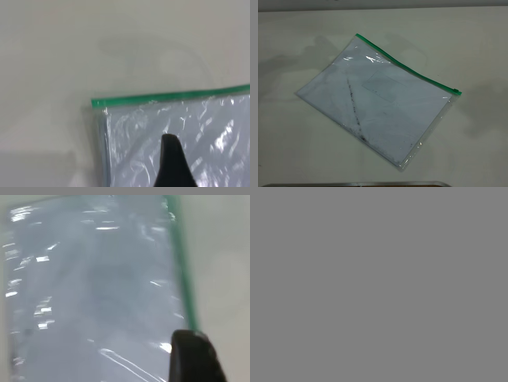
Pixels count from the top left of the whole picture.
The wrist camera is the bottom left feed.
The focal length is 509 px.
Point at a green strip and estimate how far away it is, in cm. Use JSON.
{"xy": [182, 263], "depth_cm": 63.5}
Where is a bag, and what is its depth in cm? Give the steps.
Pixel: (90, 290)
Edges: (6, 305), (188, 291)
Size in pixels = √((188 − 6)² + (305 − 291)²) = 183 px
Actual size ≈ 23.1 cm
Depth = focal length × actual size / size in pixels = 509 × 23.1 / 183 = 64.3 cm
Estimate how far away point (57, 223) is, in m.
0.69
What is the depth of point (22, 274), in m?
0.67
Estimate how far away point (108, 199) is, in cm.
68.4
